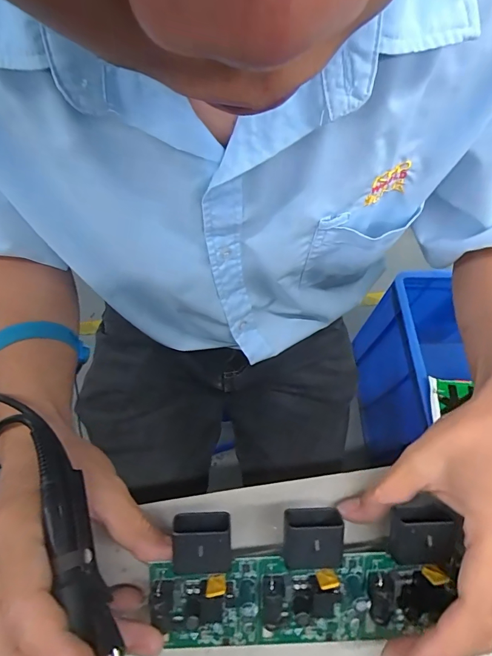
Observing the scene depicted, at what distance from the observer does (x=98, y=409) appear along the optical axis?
501mm

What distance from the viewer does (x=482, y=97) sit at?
232 mm

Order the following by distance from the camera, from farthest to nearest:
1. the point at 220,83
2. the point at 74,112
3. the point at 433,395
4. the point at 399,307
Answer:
the point at 399,307
the point at 433,395
the point at 74,112
the point at 220,83

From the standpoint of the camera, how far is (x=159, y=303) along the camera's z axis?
383 millimetres

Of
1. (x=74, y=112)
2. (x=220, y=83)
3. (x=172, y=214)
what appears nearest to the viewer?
(x=220, y=83)

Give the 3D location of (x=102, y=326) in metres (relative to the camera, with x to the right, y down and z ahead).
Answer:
(-0.212, -0.003, 0.570)

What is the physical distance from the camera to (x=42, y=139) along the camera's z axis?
240 mm

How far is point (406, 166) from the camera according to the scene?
279 millimetres

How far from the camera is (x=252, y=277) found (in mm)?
381

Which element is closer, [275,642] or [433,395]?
[275,642]

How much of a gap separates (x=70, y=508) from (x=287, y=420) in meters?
0.336

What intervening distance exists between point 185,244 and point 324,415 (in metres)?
0.303

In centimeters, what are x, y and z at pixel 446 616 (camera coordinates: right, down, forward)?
(9.4, 13.4, 18.1)

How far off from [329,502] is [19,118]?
312 millimetres

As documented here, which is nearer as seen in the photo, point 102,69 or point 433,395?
point 102,69

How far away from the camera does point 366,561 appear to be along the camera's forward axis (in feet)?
0.742

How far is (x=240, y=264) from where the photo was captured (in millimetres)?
365

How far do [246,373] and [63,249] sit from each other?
26.6 cm

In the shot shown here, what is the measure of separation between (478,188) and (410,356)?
50.8 centimetres

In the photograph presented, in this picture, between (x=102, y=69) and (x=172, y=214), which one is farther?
(x=172, y=214)

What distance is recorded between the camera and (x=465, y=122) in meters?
0.246

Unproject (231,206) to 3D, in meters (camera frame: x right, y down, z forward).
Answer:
(-0.011, -0.091, 0.290)

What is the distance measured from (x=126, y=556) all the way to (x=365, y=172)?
0.300 m
